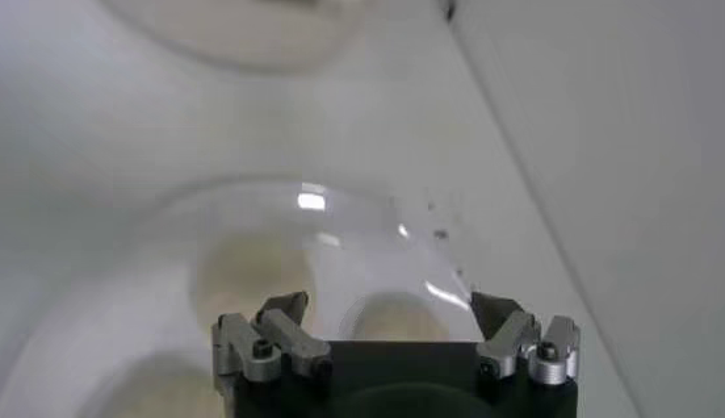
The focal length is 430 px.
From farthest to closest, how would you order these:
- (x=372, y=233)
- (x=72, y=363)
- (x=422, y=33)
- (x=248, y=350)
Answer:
(x=422, y=33), (x=372, y=233), (x=72, y=363), (x=248, y=350)

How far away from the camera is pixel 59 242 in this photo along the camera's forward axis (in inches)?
10.53

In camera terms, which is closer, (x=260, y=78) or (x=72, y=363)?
(x=72, y=363)

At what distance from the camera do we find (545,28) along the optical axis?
473 millimetres

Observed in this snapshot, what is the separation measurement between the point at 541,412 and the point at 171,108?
0.309 meters

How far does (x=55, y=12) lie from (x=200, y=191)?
0.580 ft

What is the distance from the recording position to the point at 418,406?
129 millimetres

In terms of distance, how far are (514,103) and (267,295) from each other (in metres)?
0.354

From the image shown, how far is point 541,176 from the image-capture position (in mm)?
462

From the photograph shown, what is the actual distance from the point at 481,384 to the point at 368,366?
0.039m

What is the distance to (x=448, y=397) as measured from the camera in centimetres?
13.3

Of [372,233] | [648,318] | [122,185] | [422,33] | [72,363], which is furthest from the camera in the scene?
[422,33]

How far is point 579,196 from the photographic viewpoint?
45.0cm

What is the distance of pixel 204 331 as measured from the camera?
277 millimetres

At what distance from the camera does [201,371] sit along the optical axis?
0.269 metres

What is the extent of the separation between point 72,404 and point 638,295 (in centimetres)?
44.9

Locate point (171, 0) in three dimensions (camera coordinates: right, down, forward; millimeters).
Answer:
(-160, -174, 355)

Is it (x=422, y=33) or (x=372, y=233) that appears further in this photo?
(x=422, y=33)

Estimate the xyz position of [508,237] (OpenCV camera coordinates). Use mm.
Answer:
(142, 27, 414)

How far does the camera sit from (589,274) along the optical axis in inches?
17.31

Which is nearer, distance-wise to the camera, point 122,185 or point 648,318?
point 122,185

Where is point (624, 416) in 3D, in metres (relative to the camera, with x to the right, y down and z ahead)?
(0.242, 0.191, 0.394)

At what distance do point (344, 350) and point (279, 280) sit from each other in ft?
0.502
